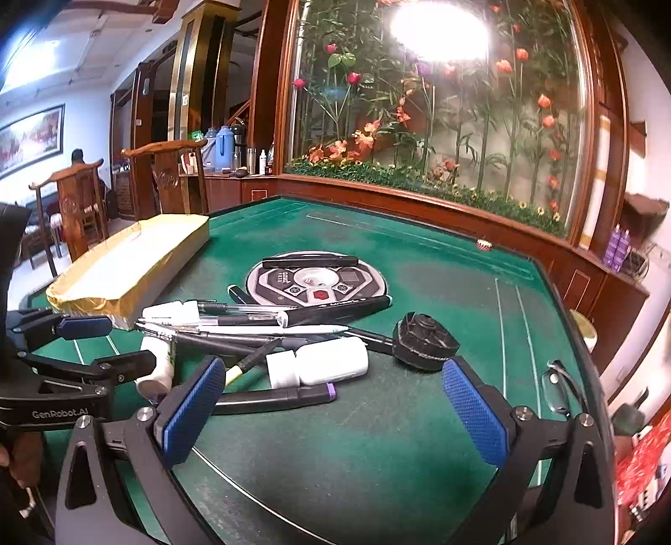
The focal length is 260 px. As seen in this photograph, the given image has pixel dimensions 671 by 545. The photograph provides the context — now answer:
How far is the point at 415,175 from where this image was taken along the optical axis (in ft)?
4.164

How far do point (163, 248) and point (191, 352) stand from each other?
27.6 cm

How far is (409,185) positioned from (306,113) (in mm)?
808

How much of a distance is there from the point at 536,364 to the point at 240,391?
310 millimetres

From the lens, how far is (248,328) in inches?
8.68

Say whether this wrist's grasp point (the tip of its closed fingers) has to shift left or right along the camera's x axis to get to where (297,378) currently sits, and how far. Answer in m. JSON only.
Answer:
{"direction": "left", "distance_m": 0.028}

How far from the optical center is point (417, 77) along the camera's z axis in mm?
984

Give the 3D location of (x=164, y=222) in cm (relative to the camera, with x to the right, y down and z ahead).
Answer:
(-34.3, -11.9, 43.1)

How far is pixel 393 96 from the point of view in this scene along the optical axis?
1.099 metres

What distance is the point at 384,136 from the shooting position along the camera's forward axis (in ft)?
4.047

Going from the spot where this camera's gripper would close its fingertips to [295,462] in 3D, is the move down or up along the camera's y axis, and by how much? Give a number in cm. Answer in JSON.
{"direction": "down", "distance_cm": 8.2}

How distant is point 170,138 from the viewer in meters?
1.840

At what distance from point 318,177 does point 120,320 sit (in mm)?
1437

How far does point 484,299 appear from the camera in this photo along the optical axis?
0.341m

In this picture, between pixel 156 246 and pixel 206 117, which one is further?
pixel 206 117

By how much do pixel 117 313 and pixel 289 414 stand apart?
0.703 ft

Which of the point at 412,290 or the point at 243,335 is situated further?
the point at 412,290

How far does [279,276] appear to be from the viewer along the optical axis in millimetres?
355

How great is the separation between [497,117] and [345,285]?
4.295ft

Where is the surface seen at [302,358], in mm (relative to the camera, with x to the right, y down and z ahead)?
(-24, 58, 188)

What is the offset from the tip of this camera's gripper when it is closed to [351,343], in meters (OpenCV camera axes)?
(0.012, 0.013, 0.072)

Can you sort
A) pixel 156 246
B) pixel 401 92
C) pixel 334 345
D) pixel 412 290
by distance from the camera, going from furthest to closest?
1. pixel 401 92
2. pixel 156 246
3. pixel 412 290
4. pixel 334 345

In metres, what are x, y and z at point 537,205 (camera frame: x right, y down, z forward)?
(1.064, -0.398, 0.995)

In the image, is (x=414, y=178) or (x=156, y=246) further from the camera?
(x=414, y=178)

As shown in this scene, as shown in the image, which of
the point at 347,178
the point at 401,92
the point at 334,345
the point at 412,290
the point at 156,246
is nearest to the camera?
the point at 334,345

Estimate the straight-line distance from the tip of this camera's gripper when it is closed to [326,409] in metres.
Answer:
0.079

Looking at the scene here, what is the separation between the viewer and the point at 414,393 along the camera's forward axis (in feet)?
0.643
